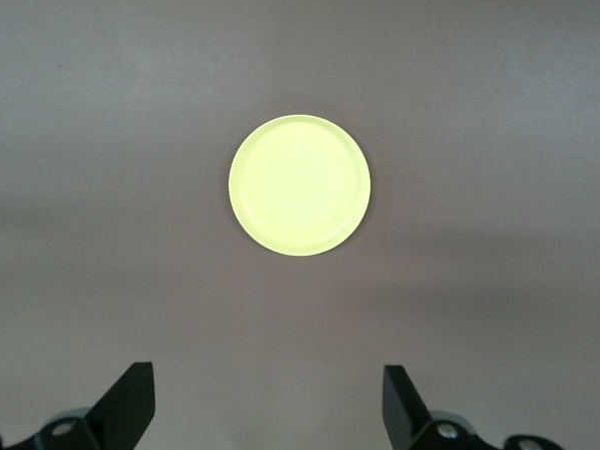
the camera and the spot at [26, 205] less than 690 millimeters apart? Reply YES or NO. YES
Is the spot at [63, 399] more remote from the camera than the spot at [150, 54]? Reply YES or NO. YES
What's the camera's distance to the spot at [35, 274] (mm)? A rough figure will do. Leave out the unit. 570
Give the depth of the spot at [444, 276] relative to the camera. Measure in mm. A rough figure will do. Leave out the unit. 544
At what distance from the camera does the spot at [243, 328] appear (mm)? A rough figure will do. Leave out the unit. 574
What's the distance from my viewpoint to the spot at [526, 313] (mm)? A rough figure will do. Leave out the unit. 549
